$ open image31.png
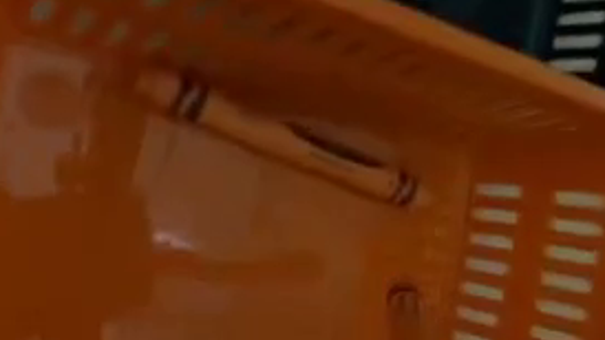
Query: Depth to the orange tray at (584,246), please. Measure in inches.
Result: I'd say 6.8 inches.
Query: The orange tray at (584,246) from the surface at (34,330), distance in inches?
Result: About 5.1 inches apart.
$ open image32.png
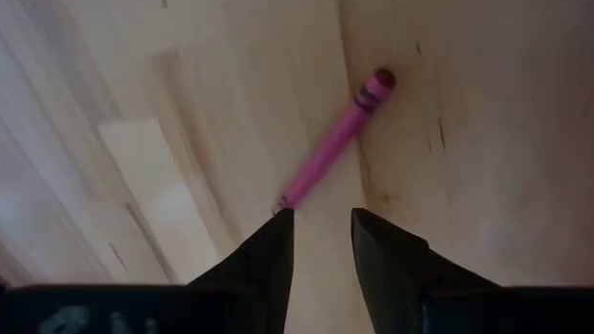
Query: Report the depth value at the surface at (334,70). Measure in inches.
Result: That's 4.5 inches.
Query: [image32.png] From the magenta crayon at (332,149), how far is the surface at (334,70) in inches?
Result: Approximately 1.2 inches.
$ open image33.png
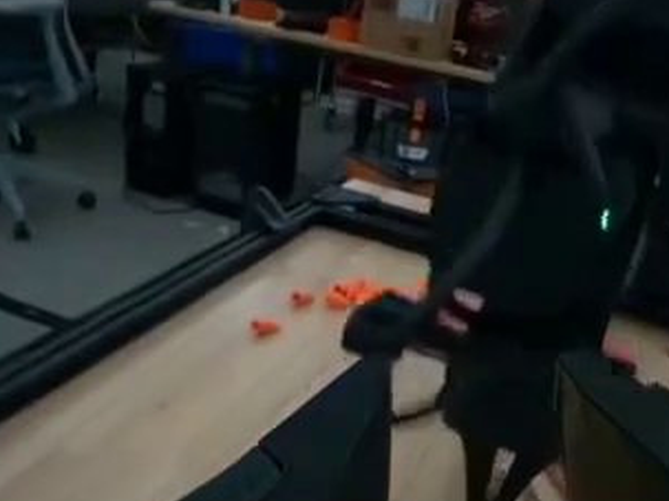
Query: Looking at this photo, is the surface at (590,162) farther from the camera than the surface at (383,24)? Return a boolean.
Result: false
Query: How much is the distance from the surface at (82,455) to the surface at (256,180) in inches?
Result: That's roughly 101.5 inches.
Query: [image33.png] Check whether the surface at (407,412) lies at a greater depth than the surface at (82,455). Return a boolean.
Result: true
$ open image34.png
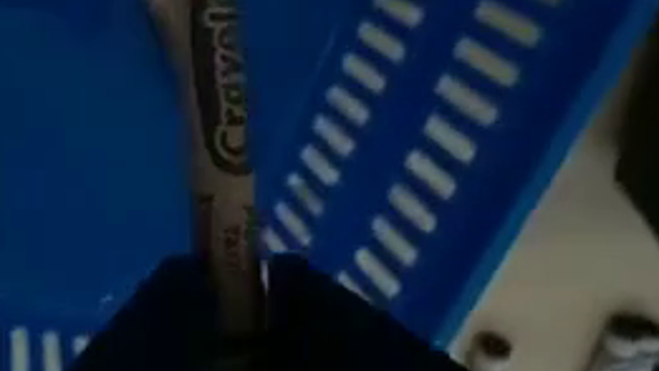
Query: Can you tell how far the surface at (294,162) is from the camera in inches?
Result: I'd say 7.0 inches.
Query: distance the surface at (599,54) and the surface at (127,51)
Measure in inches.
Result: 3.2 inches or so.
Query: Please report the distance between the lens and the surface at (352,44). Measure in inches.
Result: It's roughly 6.5 inches from the lens.
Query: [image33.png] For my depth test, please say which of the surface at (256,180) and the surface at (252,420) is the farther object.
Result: I'd go with the surface at (256,180).
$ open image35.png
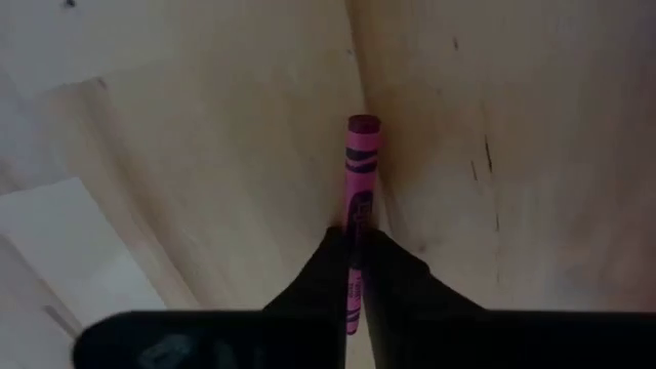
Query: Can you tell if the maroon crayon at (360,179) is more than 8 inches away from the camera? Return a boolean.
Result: false
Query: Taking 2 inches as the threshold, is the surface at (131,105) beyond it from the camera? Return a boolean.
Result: true
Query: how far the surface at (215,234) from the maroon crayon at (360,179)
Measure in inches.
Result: The distance is about 1.9 inches.
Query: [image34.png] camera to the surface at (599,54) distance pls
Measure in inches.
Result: It's roughly 5.0 inches from the lens.
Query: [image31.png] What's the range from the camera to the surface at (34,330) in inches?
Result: It's 6.0 inches away.
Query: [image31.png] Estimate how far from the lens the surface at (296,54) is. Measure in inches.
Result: I'd say 5.6 inches.
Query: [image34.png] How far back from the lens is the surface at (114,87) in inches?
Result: That's 6.1 inches.
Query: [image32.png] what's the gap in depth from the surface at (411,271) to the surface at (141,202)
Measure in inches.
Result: Close to 4.7 inches.
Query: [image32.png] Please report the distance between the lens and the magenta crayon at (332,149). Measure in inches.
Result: Maybe 4.9 inches.
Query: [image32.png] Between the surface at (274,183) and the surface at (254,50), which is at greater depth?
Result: The surface at (274,183) is further.
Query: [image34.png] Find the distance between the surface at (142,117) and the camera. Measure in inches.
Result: About 6.4 inches from the camera.
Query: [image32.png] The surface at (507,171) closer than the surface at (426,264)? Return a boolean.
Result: false
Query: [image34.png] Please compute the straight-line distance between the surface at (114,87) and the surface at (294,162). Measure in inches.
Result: About 1.7 inches, straight-line.
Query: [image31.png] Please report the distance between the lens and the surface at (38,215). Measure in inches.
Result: Maybe 6.0 inches.
